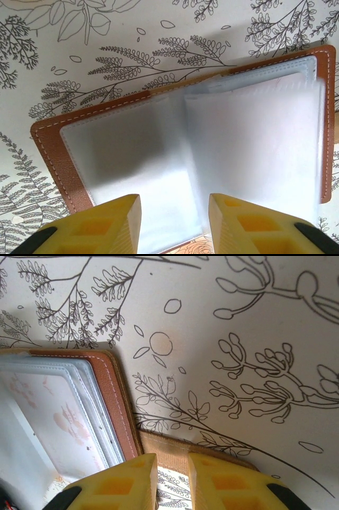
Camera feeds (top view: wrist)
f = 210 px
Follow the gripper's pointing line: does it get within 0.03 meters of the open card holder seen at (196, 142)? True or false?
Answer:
True
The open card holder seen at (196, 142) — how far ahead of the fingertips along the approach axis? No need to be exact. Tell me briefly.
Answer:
Around 0.03 meters forward.
